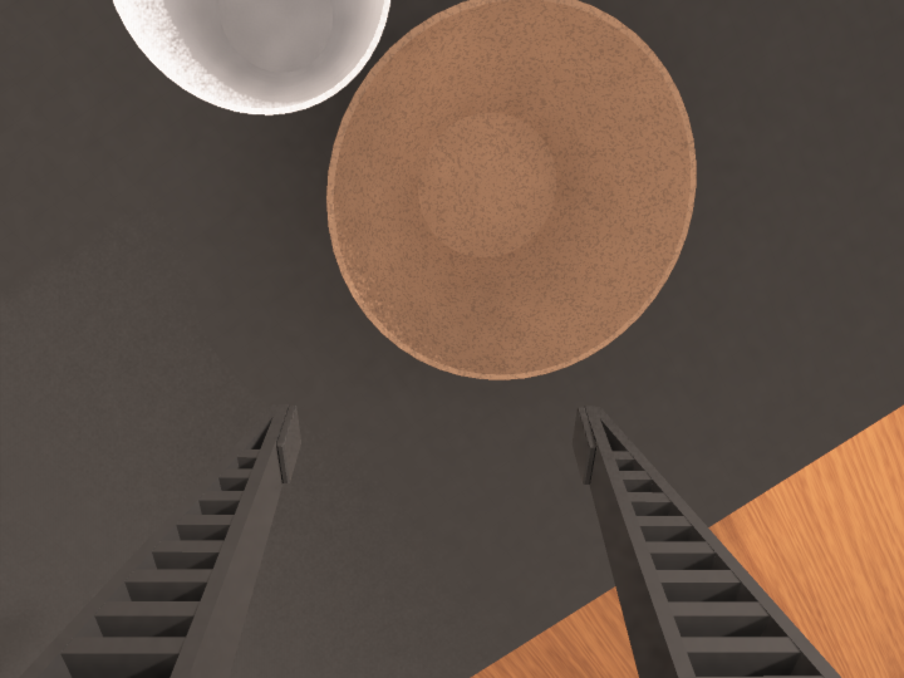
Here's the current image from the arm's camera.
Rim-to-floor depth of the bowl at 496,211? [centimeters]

5.7

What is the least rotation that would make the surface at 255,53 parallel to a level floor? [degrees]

0

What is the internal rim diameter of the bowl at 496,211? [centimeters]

16.1

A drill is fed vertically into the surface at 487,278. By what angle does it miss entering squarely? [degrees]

48

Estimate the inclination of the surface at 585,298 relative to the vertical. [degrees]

37

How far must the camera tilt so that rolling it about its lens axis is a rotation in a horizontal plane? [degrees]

24

